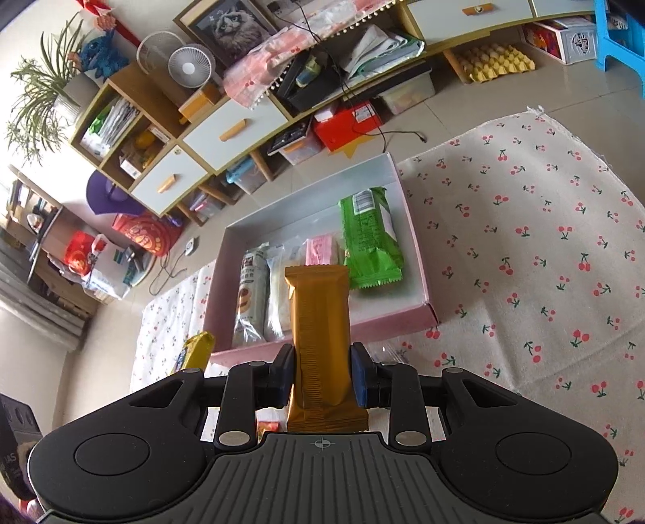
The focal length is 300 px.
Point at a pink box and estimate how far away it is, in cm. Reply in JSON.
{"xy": [317, 217], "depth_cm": 38.1}
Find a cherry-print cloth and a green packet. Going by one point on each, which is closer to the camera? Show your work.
Cherry-print cloth: pixel (531, 233), depth ≈ 22.1 cm
Green packet: pixel (373, 252), depth ≈ 25.9 cm
Compare the depths: 22.1 < 25.9
Closer: cherry-print cloth
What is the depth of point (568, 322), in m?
0.173
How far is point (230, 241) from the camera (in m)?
0.404
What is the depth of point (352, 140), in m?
1.001
